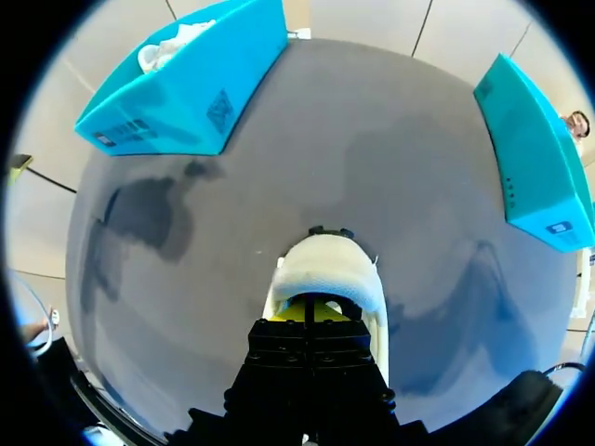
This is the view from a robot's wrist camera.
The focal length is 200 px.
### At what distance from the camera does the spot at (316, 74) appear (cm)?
23.5

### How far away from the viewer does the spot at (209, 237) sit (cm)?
19.4

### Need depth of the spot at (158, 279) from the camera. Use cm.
18.8

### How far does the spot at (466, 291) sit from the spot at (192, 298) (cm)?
31.7

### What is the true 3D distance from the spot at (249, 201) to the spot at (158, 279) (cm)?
16.0

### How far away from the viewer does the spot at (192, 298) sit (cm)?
18.2

